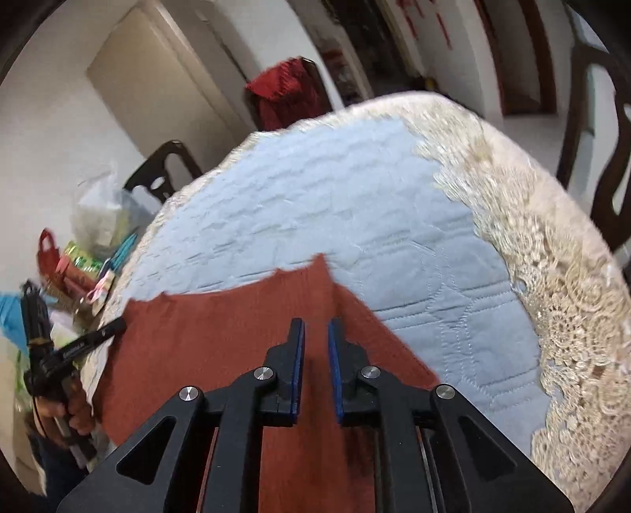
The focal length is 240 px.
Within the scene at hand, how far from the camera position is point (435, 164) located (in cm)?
21.5

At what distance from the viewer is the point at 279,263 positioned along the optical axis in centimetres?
22.8

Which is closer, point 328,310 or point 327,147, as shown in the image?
point 328,310

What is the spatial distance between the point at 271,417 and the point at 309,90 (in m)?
1.05

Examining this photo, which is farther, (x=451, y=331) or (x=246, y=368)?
(x=246, y=368)

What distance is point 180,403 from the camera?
61 millimetres

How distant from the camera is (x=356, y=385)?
0.08 meters

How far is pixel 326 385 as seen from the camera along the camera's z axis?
0.415 ft

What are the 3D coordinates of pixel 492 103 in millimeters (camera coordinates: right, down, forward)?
(1565, -1421, 1326)

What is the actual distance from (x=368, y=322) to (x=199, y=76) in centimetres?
120.8

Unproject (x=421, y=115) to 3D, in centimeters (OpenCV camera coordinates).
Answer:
(16.8, -23.5, 29.9)

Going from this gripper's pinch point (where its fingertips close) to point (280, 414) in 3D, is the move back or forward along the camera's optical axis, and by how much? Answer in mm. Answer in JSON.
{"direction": "back", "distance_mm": 63}

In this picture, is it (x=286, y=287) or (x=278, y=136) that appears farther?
(x=278, y=136)

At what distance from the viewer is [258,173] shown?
0.40 meters

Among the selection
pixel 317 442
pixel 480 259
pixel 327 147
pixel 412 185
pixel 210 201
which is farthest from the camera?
pixel 210 201

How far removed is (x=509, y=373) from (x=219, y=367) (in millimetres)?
197

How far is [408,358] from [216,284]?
20.9cm

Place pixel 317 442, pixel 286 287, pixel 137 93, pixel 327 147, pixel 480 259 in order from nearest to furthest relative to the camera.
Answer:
pixel 317 442
pixel 480 259
pixel 286 287
pixel 327 147
pixel 137 93

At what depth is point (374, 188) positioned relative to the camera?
235mm

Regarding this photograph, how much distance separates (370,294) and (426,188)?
11.9cm

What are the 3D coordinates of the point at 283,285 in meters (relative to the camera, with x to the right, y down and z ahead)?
(-0.024, 0.015, 0.193)

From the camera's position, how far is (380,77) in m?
2.69

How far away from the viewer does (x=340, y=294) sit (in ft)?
0.54

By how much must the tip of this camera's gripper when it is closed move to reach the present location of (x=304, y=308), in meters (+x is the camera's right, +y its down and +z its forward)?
(-0.007, -0.007, 0.039)

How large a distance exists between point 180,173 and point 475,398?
1.07 meters

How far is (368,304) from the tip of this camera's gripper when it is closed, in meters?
0.05

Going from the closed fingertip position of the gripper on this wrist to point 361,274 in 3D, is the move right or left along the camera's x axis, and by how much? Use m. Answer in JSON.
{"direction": "right", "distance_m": 0.034}
